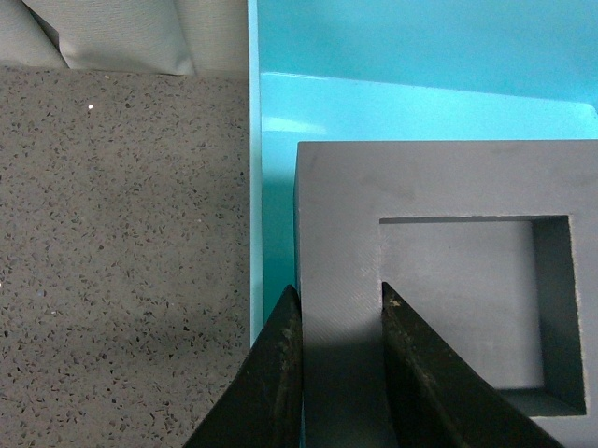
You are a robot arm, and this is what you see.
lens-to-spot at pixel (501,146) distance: 3.8 inches.
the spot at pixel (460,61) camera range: 10.6 inches.
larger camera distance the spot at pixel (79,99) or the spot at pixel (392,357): The spot at pixel (79,99).
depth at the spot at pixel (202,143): 9.6 inches.
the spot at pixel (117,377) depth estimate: 7.4 inches.
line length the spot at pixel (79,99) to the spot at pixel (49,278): 4.7 inches.
